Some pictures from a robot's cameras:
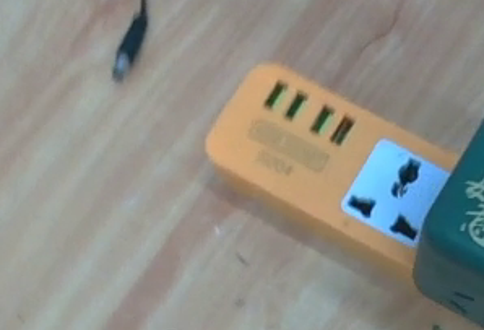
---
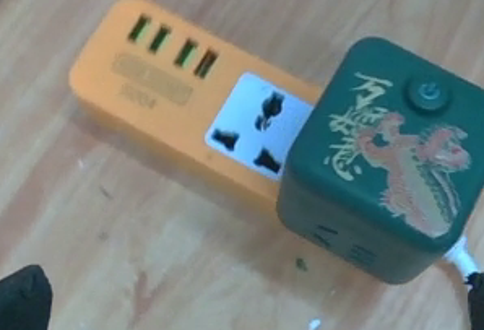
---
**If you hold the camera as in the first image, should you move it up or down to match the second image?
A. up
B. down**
B. down

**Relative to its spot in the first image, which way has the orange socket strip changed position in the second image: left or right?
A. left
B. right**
A. left

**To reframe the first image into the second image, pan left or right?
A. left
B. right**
B. right

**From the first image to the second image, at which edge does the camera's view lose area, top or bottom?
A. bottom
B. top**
B. top

